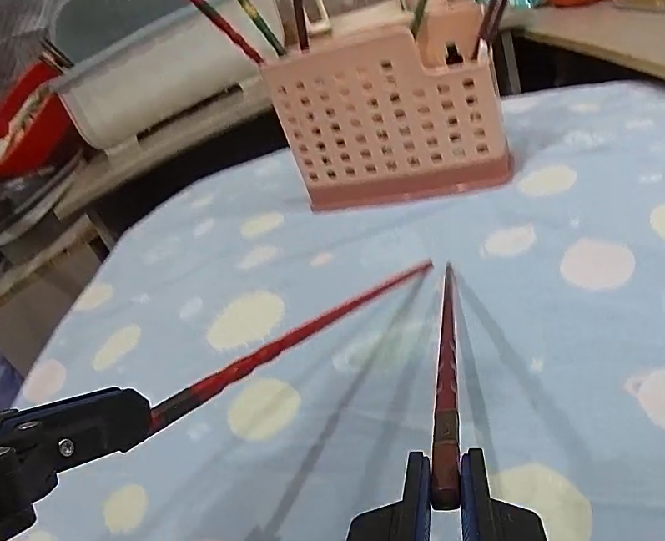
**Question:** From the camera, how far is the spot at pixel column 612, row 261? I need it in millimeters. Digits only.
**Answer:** 285

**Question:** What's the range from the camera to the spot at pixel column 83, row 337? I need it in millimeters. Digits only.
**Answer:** 466

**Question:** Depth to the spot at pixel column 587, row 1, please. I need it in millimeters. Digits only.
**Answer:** 790

